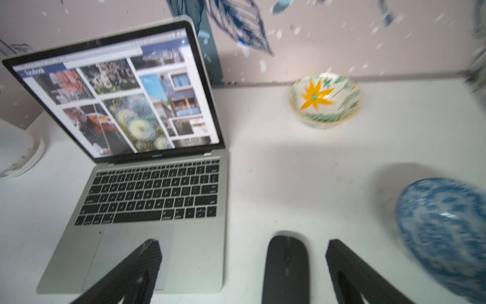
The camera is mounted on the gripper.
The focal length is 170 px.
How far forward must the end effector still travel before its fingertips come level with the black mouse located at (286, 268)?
Close to 7.4 cm.
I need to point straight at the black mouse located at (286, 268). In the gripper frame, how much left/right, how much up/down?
Aligning the claw with the black mouse located at (286, 268) in the end effector's frame takes 5.6 cm right and 14.1 cm down.
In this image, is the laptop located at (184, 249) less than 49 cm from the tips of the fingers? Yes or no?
yes
